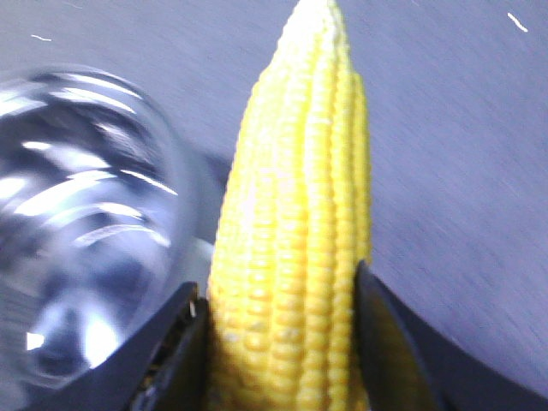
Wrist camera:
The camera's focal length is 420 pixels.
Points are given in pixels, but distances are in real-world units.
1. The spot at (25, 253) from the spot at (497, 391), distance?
338 mm
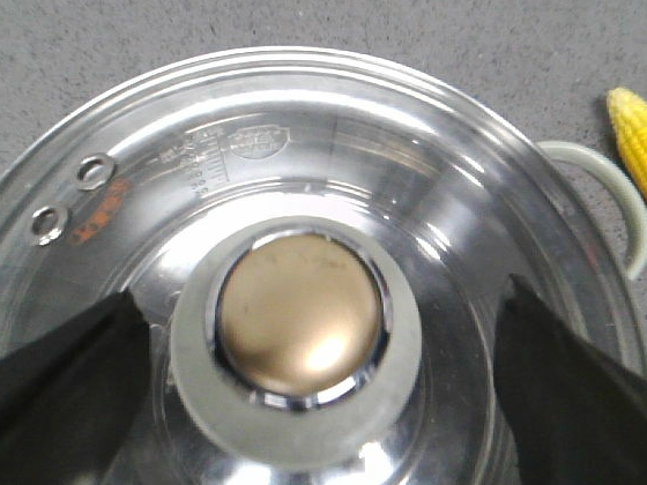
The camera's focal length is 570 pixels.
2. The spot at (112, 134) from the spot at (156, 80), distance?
28 mm
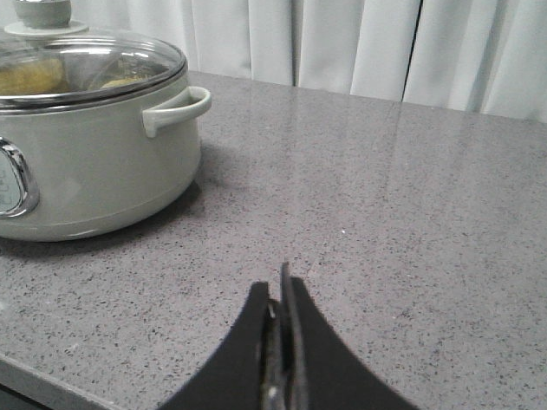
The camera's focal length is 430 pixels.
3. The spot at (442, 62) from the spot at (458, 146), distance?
178 mm
